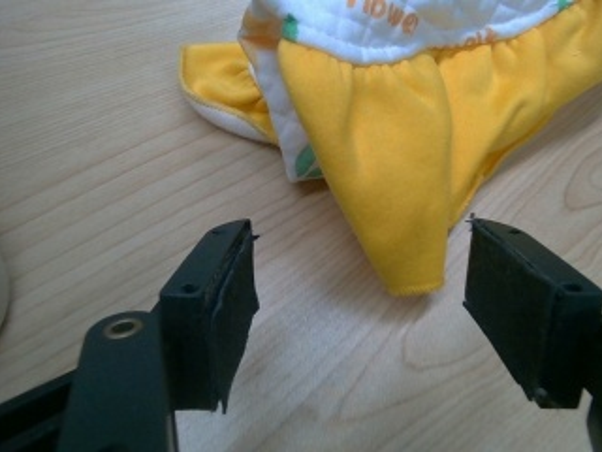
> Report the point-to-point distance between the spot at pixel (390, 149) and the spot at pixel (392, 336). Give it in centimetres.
6.2 centimetres.
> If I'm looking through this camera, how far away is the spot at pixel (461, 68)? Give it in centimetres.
14.9 centimetres.
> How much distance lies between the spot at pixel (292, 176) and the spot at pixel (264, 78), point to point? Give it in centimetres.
3.6 centimetres.
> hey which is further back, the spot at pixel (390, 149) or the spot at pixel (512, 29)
The spot at pixel (512, 29).
